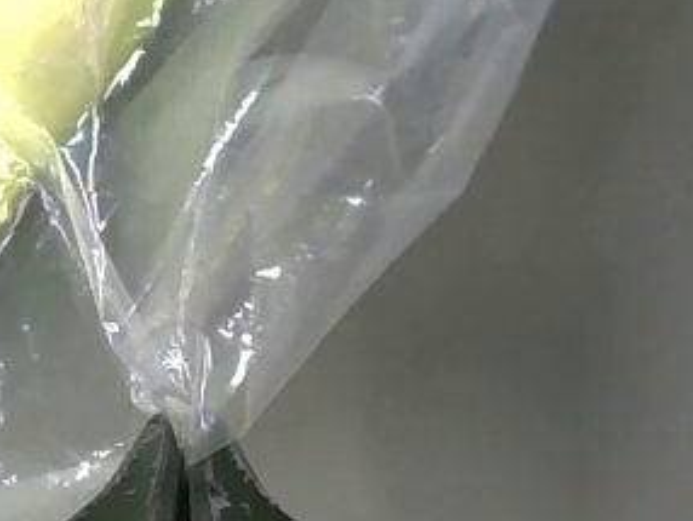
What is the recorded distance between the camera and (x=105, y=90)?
17.5 cm

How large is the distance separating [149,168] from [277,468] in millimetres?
65

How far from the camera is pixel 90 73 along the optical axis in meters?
0.17

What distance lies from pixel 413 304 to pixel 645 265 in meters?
0.04

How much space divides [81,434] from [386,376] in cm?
6.2

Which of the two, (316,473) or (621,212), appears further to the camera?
(316,473)

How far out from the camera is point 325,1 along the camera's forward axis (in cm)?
17.2

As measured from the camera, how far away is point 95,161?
17.6 centimetres

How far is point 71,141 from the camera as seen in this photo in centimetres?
17.5

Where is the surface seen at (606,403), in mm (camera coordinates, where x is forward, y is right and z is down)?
(164, 43, 24)

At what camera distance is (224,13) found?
0.571 feet

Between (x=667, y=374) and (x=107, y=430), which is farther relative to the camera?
(x=107, y=430)

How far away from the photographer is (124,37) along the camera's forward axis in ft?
0.57

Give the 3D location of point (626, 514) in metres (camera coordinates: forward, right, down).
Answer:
(0.165, 0.046, 0.043)

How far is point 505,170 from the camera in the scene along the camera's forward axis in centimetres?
16.7

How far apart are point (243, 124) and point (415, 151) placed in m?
0.03

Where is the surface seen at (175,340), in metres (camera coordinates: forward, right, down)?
(0.176, -0.032, 0.015)

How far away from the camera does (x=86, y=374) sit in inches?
7.32

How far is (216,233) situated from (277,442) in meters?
0.04
